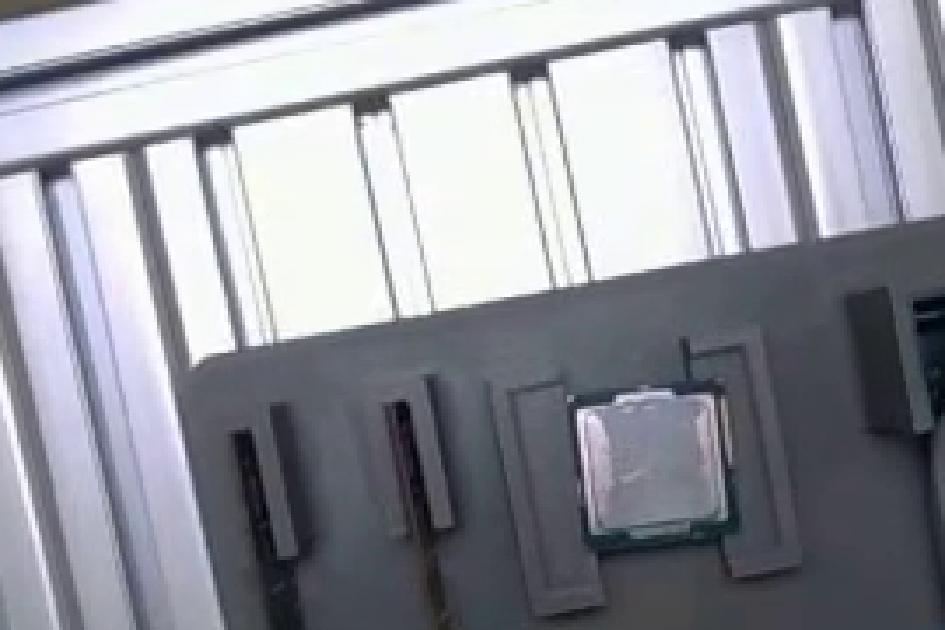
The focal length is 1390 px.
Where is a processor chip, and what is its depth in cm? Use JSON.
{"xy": [649, 446], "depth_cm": 31.8}
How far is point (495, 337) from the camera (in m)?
0.33
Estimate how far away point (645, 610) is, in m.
0.33
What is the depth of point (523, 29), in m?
0.33
